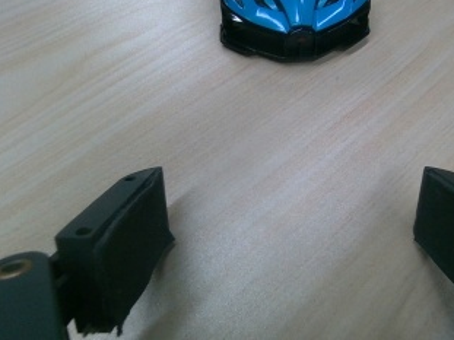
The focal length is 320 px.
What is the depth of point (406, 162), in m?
0.115
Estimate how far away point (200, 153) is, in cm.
11.7
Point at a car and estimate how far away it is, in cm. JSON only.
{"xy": [282, 24], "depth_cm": 12.8}
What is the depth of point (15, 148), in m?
0.117
